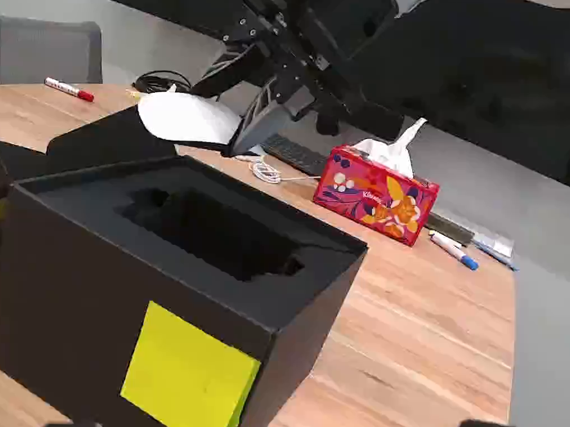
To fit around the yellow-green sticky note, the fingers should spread 8.3 centimeters.
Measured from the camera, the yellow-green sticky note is 35.4 centimeters away.
